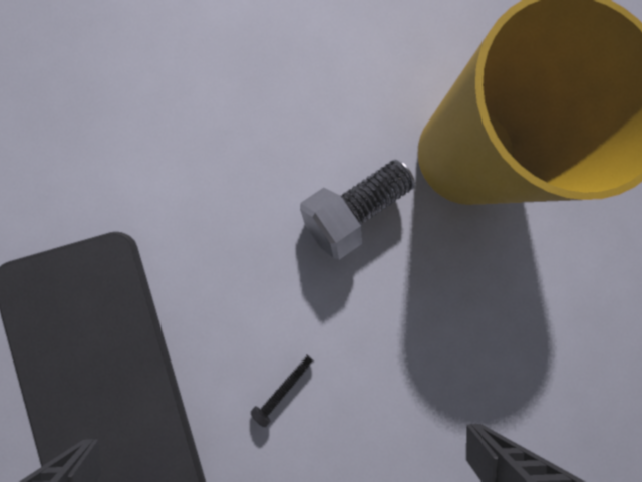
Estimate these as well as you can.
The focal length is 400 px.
Can you tell how far the cup located at (554, 108) is from the camera, in centimetres? -> 22.0cm
Check whether the surface at (209, 72) lies at a greater depth than the phone located at (96, 359). Answer yes or no. -> Yes
Farther one, the bolt located at (279, 394) or the surface at (489, 125)? -> The bolt located at (279, 394)
So how far away from us is the surface at (597, 270) in this picture, in centimetres? -> 25.6cm
